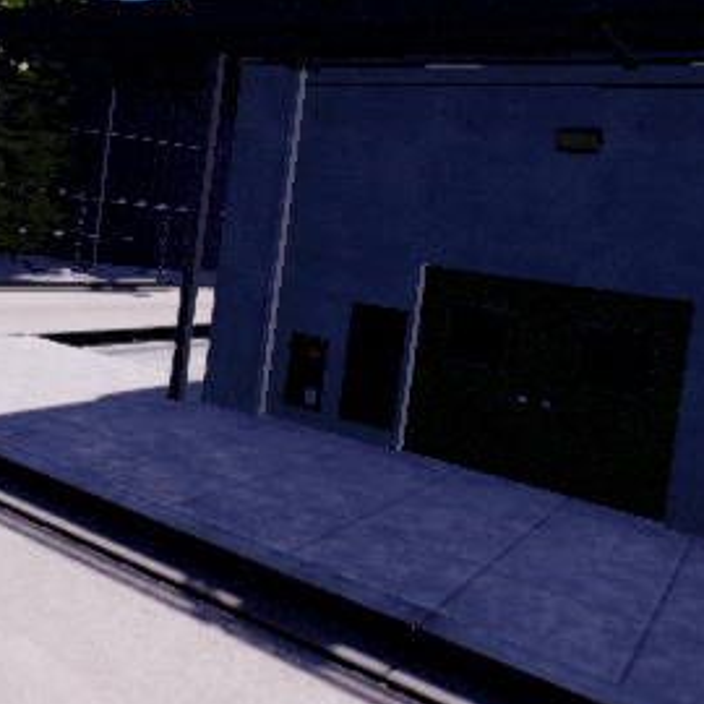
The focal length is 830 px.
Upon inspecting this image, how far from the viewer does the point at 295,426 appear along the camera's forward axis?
11.6 metres

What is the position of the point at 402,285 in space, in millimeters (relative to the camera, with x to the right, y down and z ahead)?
(556, -914, 10972)

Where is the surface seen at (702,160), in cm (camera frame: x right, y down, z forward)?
(357, -210, 944)

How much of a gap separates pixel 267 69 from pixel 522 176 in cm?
384

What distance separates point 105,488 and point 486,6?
554 centimetres

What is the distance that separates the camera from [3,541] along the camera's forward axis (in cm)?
694

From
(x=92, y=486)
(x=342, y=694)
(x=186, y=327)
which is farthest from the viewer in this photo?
(x=186, y=327)

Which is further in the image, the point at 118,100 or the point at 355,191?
the point at 118,100

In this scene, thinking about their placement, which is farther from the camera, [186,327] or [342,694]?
[186,327]

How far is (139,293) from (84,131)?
12486mm

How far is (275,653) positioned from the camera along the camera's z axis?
6.12 meters

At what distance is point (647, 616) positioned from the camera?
7.40 metres

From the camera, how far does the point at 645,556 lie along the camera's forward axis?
29.1ft

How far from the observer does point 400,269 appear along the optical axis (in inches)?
432

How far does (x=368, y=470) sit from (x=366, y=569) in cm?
293

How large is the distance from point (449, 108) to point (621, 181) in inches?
86.3

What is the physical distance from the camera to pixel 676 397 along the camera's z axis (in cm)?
992

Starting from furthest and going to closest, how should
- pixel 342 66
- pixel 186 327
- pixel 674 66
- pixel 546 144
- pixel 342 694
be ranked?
pixel 186 327
pixel 342 66
pixel 546 144
pixel 674 66
pixel 342 694

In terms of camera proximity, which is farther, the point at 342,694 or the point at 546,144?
the point at 546,144

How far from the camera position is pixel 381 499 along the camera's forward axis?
9.11 meters

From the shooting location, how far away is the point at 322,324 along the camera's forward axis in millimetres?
11513

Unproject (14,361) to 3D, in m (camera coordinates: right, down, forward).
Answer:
(-5.45, 0.14, 12.74)

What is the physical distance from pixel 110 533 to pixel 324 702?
265 centimetres
